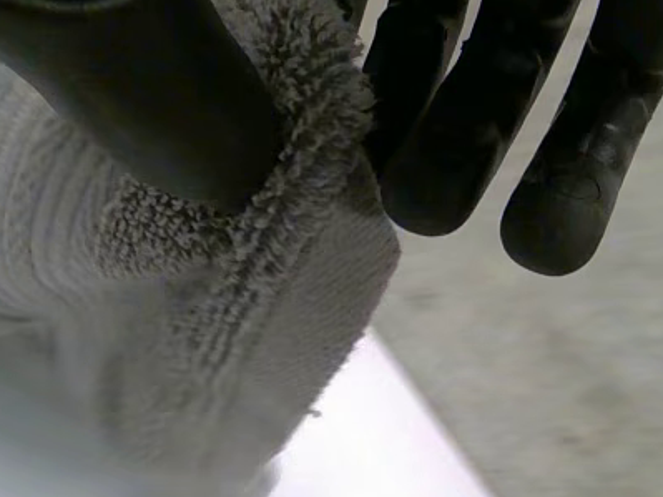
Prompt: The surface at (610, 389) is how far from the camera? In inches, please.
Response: 24.1 inches.

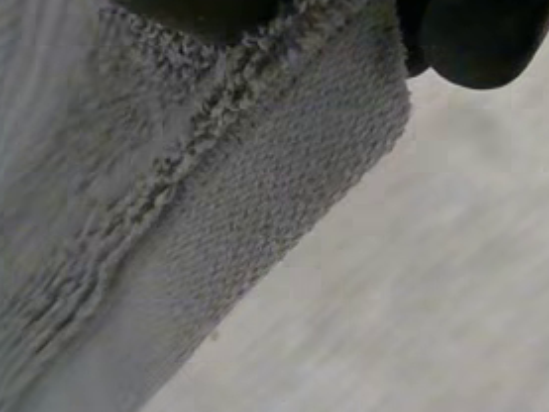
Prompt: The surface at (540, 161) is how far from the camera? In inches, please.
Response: 21.9 inches.

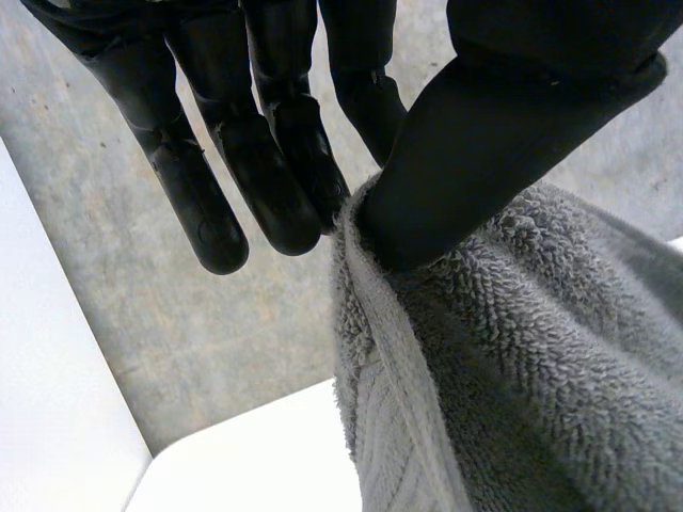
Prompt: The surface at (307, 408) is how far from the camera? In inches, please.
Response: 25.3 inches.

